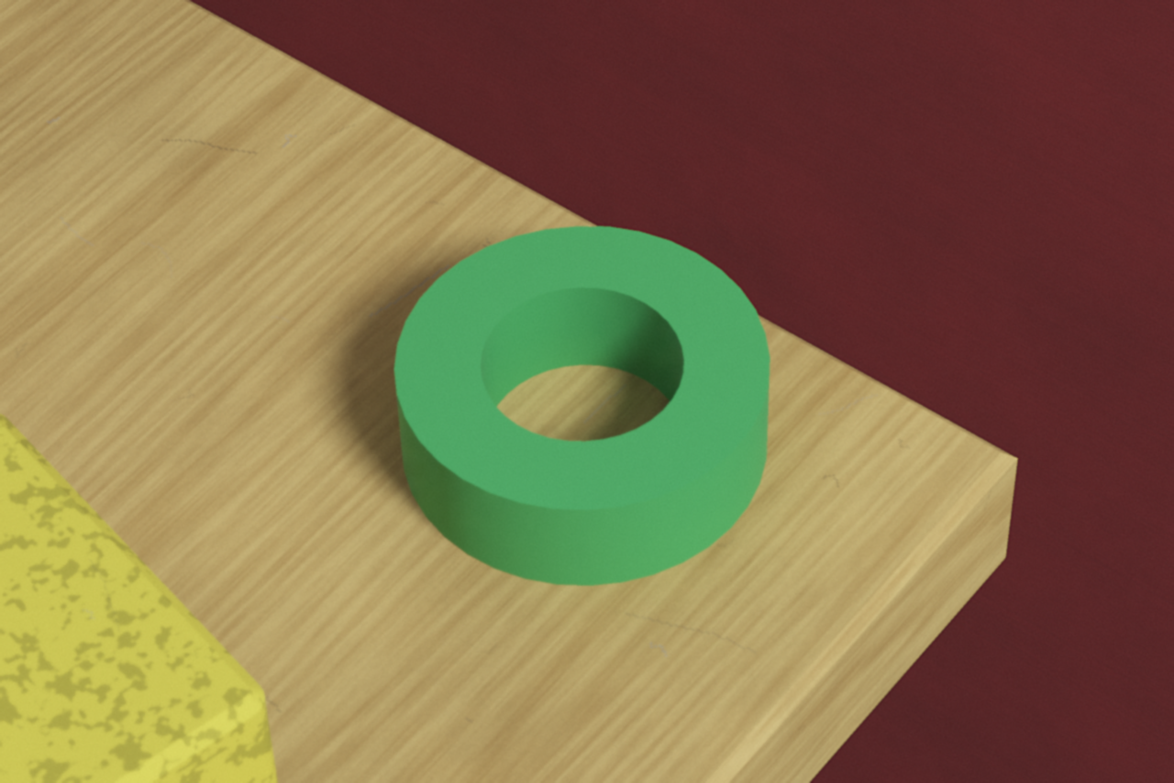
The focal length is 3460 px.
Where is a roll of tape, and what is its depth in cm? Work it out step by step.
Location: (594, 485)
Edge pixels: (398, 405), (768, 405)
Size in pixels = 768 - 398 = 370 px
Physical size ≈ 5.7 cm
Depth = focal length × physical size / size in pixels = 3460 × 5.7 / 370 = 53.3 cm
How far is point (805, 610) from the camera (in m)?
0.535
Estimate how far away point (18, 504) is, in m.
0.501
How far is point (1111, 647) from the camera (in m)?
1.084
